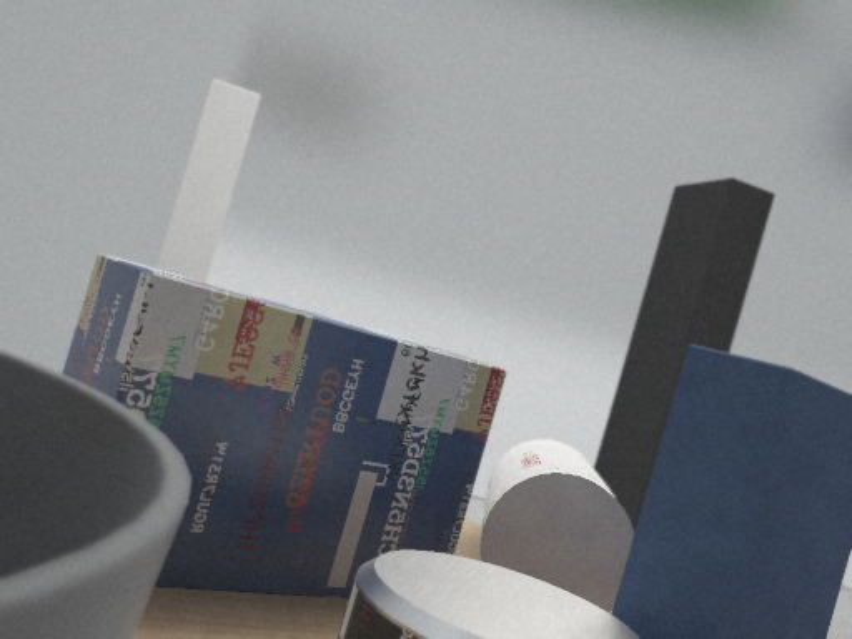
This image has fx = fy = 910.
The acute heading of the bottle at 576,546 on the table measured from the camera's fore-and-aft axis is 5°.
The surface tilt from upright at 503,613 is 90°.
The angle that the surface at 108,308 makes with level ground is 90°.
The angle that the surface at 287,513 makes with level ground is 90°.
